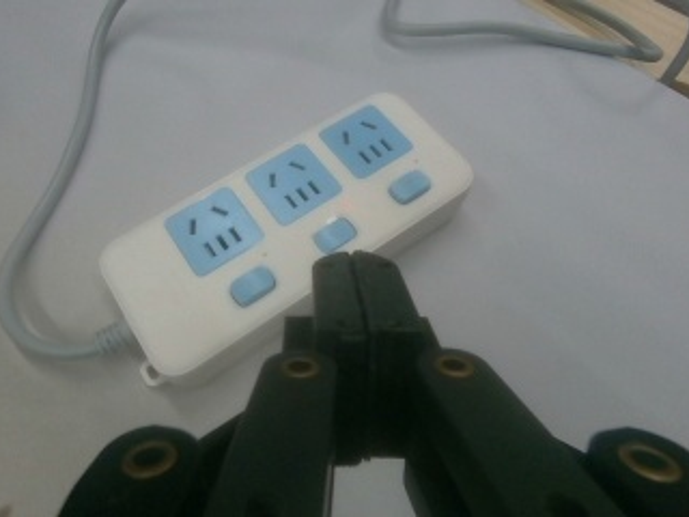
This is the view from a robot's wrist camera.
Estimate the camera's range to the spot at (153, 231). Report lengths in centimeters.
20.1 cm
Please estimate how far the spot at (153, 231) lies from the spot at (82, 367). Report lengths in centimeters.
7.0 cm
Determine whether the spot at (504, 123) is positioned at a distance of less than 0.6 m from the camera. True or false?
true
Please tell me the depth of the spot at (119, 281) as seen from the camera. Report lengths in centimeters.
19.0 cm
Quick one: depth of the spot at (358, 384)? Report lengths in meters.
0.081 m
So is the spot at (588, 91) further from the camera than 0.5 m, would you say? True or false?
false
